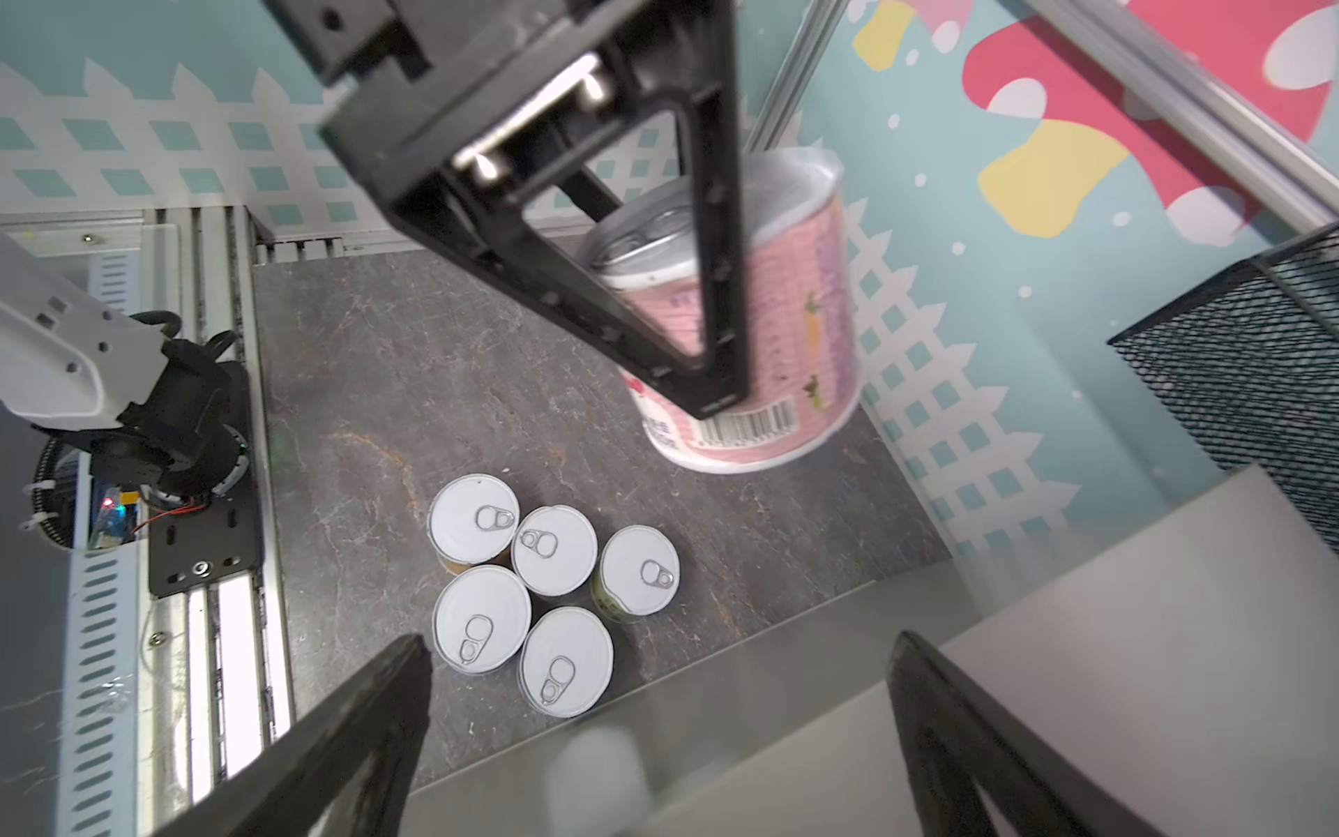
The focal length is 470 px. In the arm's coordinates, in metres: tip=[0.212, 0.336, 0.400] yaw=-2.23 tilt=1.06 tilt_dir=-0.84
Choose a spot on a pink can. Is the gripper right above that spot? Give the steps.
Pink can: at (793, 326)
Spot straight below the gripper: (520, 705)
Error right in the picture ≈ 0.028 m
Error up in the picture ≈ 0.068 m
Picture right, in the arm's axes = (cos(yaw), sin(yaw)) = (cos(-2.23), sin(-2.23)) = (-0.612, -0.790)
Picture up, in the arm's axes = (-sin(yaw), cos(yaw)) = (0.790, -0.612)
Move = error right × picture right + error up × picture up = 0.028 × (-0.612, -0.790) + 0.068 × (0.790, -0.612) = (0.037, -0.064) m
New position = tip + move = (0.212, 0.336) + (0.037, -0.064) = (0.249, 0.272) m
Length of the move = √(0.037² + (-0.064)²) = 0.074 m
Lined up (within 0.02 m)? 0.074 ≥ 0.02, so no
